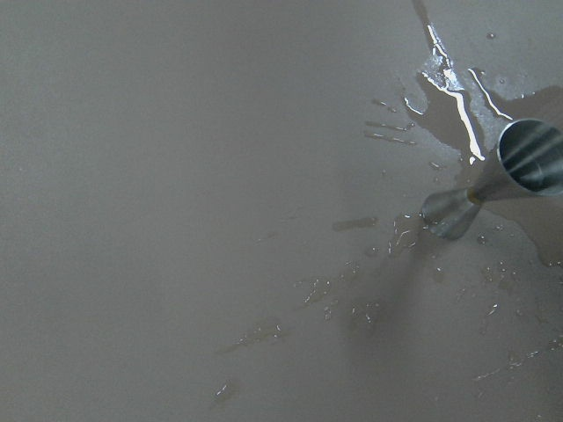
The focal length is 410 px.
In camera coordinates, the spot at pixel column 101, row 276 has a depth of 0.307 m.
The distance from the camera to the spot at pixel column 119, row 316 is 0.300 m.
The spot at pixel column 116, row 189 sits 0.328 m from the camera.
The real-world distance between the spot at pixel column 101, row 276 and the spot at pixel column 234, row 185 is approximately 0.122 m.
The distance between the camera and the spot at pixel column 195, row 314 comes out to 0.303 m.
The camera is separated from the spot at pixel column 234, row 185 by 0.334 m.
The camera sees the spot at pixel column 191, row 218 at a depth of 0.324 m.
The spot at pixel column 390, row 285 has a depth from the camera of 0.317 m.
